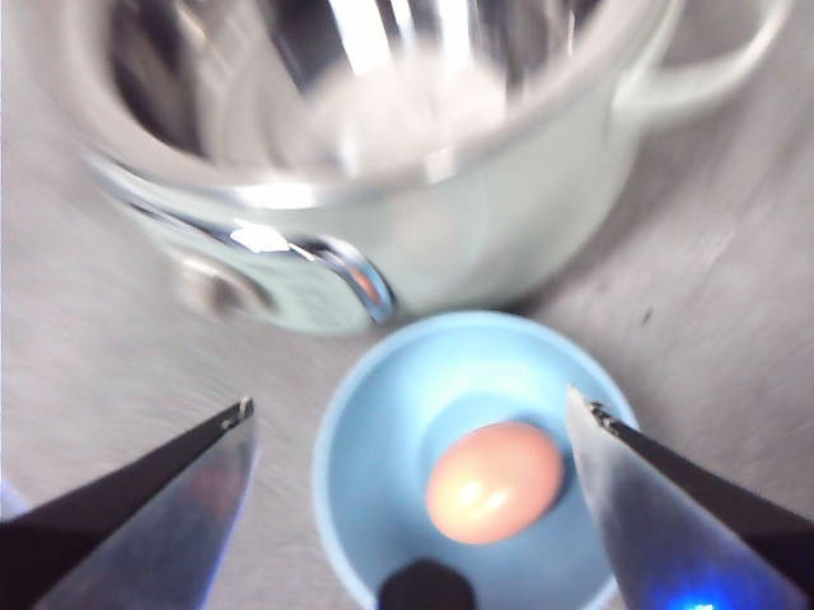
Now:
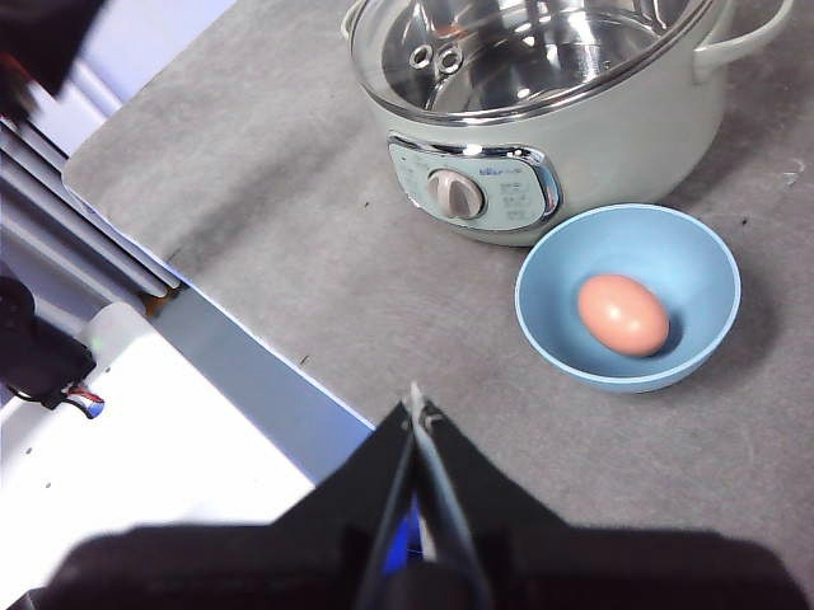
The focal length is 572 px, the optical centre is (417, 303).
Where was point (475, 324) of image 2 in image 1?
[274, 446]
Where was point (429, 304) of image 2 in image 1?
[210, 403]
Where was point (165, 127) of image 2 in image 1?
out of view
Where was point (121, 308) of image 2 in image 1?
out of view
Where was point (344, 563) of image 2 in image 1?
on the gripper
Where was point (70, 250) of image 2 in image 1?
out of view
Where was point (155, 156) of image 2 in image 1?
out of view
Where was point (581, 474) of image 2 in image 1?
out of view
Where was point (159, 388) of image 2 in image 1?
out of view
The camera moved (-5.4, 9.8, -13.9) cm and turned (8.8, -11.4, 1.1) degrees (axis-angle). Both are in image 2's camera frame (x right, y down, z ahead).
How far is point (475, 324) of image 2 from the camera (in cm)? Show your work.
Match in image 1: (274, 446)
Lens distortion: small
Corrected for the turn = (274, 446) rotated by (-8.8, 11.4, -1.1) degrees = (390, 540)
Disparity in y = 540 - 324 = 216 px
Pixels from centre = 540 - 303 = 237 px
Depth = (focal length × move down - pixels from centre × move ahead) / disparity = (572 × 9.8 - 237 × (-13.9)) / 216 = (5605.6 - (-3294.3)) / 216 = 8899.9 / 216 = 41.2 cm
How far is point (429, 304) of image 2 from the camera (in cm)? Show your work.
Match in image 1: (210, 403)
Lens distortion: small
Corrected for the turn = (210, 403) rotated by (-8.8, 11.4, -1.1) degrees = (329, 492)
Disparity in y = 492 - 304 = 188 px
Pixels from centre = 492 - 303 = 189 px
Depth = (focal length × move down - pixels from centre × move ahead) / disparity = (572 × 9.8 - 189 × (-13.9)) / 188 = (5605.6 - (-2627.1)) / 188 = 8232.7 / 188 = 43.8 cm
